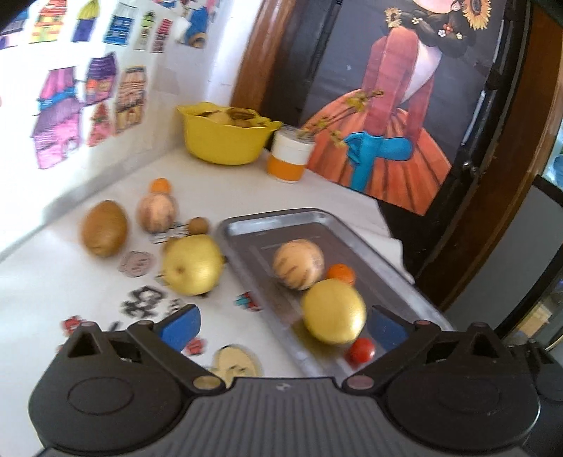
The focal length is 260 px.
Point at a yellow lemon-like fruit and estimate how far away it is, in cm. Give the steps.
Pixel: (333, 307)
Edges: (303, 315), (365, 307)
Apparent span = sqrt((365 - 303)^2 + (315 - 307)^2) = 63 px
Real span ≈ 5.7 cm
Depth = focal length * real span / apparent span = 260 * 5.7 / 63 = 23.5 cm
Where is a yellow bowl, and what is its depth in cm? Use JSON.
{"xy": [225, 145], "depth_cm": 44.9}
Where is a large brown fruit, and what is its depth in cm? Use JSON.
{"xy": [104, 226], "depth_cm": 20.7}
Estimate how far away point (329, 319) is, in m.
0.214
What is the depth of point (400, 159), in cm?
83.0
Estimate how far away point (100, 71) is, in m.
0.199
